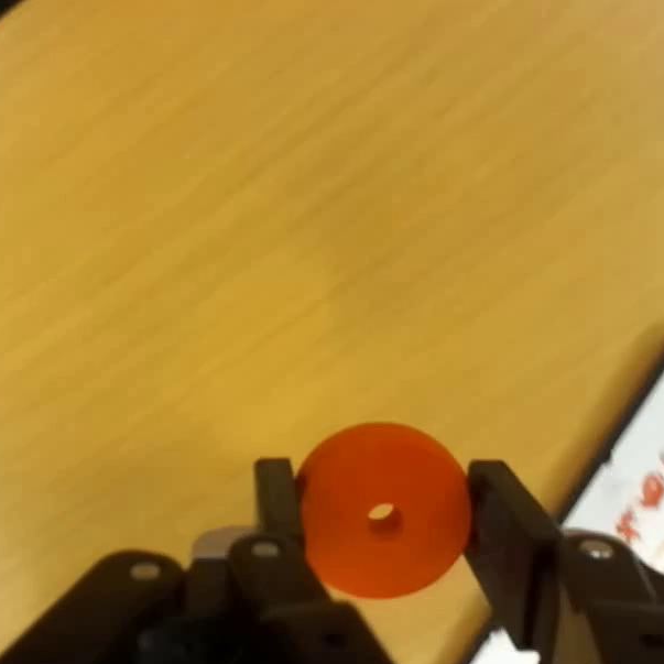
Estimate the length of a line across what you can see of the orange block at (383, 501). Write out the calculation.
Physical size ≈ 3.6 cm
Opposite edges: (374, 423), (396, 597)
Apparent size = √((396 − 374)² + (597 − 423)²) = 175 px
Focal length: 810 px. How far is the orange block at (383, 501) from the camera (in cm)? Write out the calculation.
Depth = focal length × physical size ÷ apparent size = 810 × 3.6 ÷ 175 = 16.7 cm
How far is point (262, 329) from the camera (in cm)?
22.4
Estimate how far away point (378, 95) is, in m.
0.21
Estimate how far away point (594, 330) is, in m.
0.23
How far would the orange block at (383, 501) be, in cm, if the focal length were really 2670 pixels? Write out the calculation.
Depth = focal length × physical size ÷ apparent size = 2670 × 3.6 ÷ 175 = 54.9 cm
